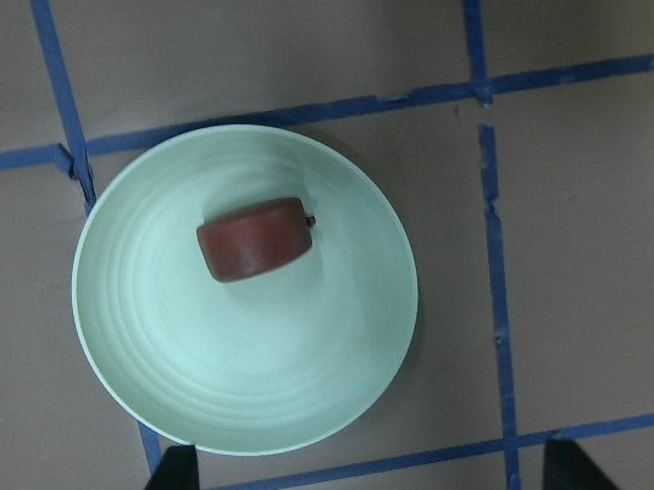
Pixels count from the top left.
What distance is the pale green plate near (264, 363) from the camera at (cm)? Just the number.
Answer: 36.2
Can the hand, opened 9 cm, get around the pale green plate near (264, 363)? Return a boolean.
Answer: false
